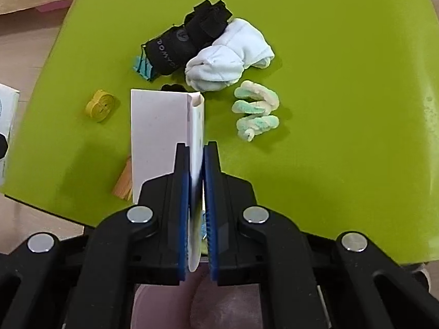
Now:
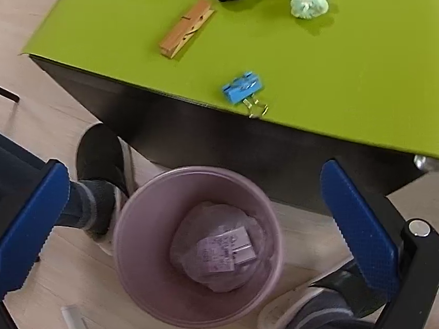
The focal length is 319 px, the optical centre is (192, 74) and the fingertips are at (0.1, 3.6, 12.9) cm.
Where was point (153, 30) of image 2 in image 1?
[107, 168]
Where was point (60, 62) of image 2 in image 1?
[32, 205]
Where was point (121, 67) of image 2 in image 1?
[85, 211]
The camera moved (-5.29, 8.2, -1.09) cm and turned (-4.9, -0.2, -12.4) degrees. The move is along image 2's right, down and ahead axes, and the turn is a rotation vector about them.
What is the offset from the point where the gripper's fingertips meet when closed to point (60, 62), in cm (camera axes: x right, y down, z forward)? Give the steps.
Match in image 1: (32, 205)
Lens distortion: too large to triangulate
Estimated depth ≈ 29.3 cm
Right of the camera ≈ -12.9 cm
Down from the camera ≈ -1.2 cm
From the fingertips = (right, down, depth) − fingertips = (-12.9, -1.2, 29.3) − (0.1, 3.6, 12.9) = (-13.0, -4.8, 16.4) cm
Between the fingers? no
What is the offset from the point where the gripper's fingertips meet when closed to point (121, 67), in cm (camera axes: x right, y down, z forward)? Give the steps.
Match in image 1: (85, 211)
Lens distortion: too large to triangulate
Estimated depth ≈ 27.0 cm
Right of the camera = (x − centre x) × depth ÷ focal length = (121 − 192) × 27.0 ÷ 319 = -6.0 cm
Down from the camera = (y − centre y) × depth ÷ focal length = (67 − 74) × 27.0 ÷ 319 = -0.6 cm
From the fingertips = (right, down, depth) − fingertips = (-6.0, -0.6, 27.0) − (0.1, 3.6, 12.9) = (-6.1, -4.2, 14.1) cm
Between the fingers? no
